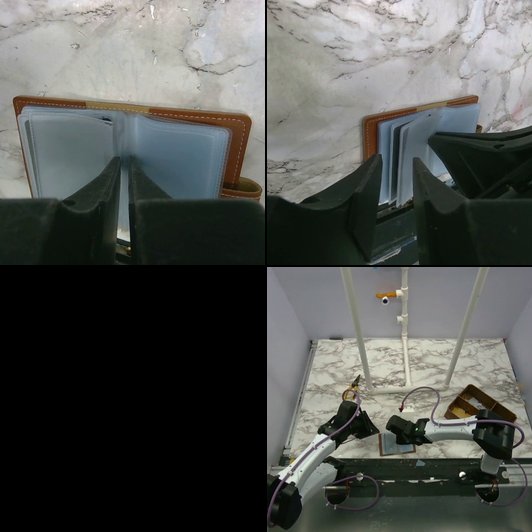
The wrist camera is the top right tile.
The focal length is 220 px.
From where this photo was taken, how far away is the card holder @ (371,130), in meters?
0.194 meters.
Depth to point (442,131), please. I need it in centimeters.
24.2 centimeters.
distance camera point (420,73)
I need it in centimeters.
20.6 centimeters.
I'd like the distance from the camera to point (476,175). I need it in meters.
0.207 meters.
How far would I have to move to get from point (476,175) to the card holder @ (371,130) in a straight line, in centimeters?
11.0 centimeters.
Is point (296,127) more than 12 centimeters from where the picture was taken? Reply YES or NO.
YES.
